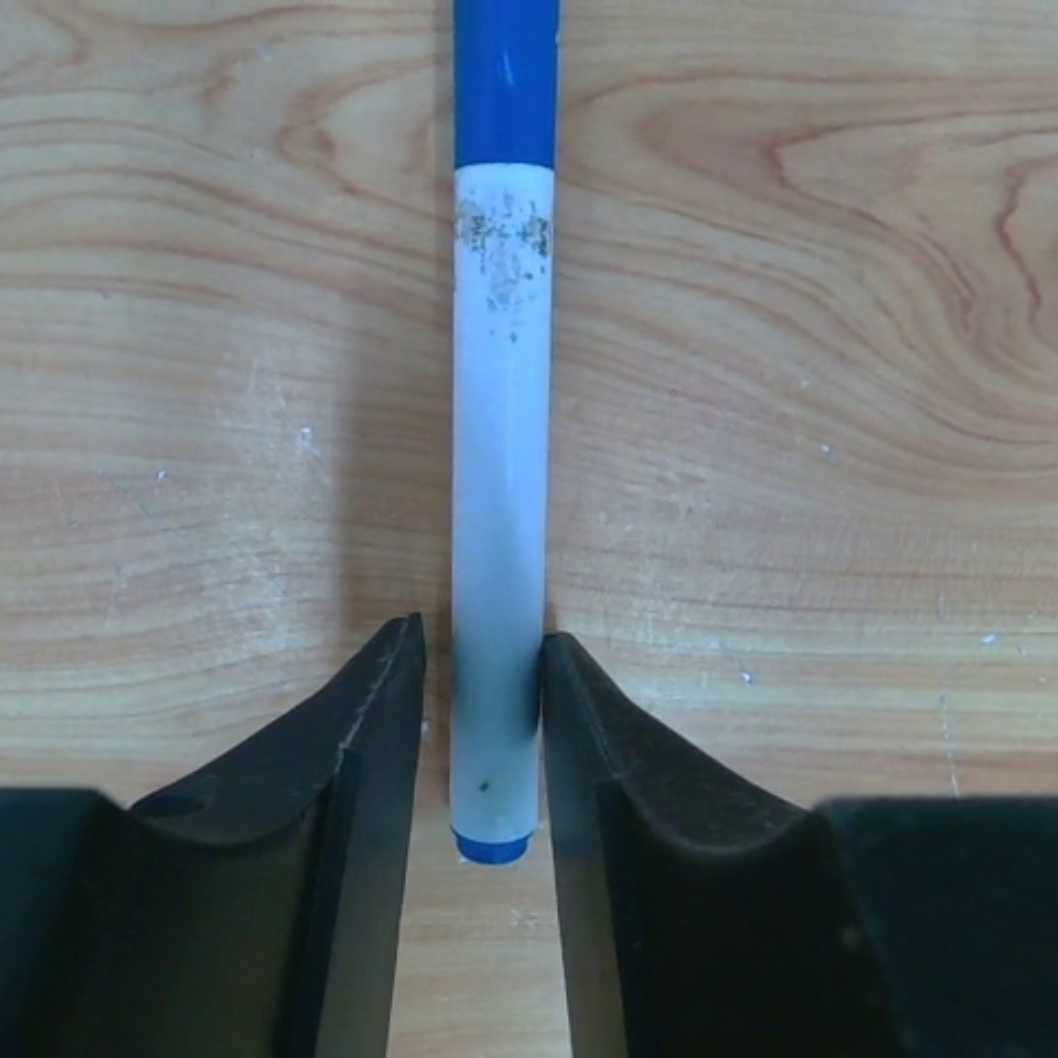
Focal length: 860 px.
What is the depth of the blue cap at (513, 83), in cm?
12.8
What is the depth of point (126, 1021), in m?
0.040
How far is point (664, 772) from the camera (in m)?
0.085
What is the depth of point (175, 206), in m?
0.133
